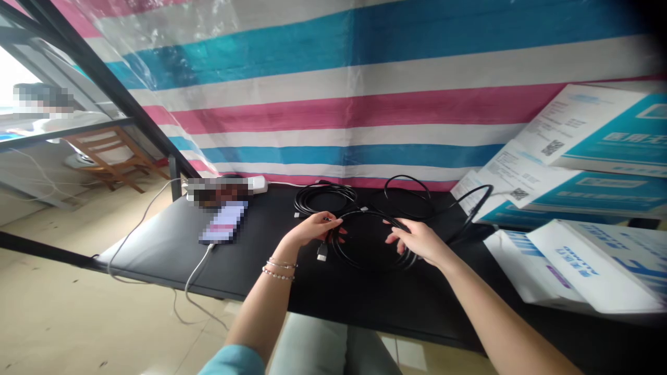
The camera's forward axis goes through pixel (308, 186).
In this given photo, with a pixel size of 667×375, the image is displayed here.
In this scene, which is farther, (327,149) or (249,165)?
(249,165)

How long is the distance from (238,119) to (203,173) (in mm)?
523

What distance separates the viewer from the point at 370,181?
1.616 feet

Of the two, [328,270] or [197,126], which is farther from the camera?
[197,126]

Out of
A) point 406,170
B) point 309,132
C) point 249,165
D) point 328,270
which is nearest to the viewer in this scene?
point 328,270

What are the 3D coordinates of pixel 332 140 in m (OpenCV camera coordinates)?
(0.057, -0.149, 0.394)

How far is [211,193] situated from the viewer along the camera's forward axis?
46.8 centimetres

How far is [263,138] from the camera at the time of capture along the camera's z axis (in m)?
0.423

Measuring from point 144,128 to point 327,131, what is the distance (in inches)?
19.78

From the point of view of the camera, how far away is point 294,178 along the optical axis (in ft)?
1.761

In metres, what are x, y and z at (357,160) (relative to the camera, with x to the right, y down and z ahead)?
(0.130, -0.093, 0.438)

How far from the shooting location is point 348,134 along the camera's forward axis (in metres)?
0.378

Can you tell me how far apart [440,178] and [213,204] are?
640 mm

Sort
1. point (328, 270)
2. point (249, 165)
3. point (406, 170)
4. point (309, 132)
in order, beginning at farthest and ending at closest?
point (249, 165), point (406, 170), point (309, 132), point (328, 270)

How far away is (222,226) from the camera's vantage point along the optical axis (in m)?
0.409

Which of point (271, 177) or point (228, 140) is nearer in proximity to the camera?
point (228, 140)

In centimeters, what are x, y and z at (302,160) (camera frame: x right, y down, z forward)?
(-1.8, -10.1, 47.0)

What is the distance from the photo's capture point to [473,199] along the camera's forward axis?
374mm

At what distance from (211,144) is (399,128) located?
494mm

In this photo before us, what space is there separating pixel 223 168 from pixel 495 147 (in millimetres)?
743

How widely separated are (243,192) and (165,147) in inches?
12.22

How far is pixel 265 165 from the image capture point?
0.520 m

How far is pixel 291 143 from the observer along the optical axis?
0.420m
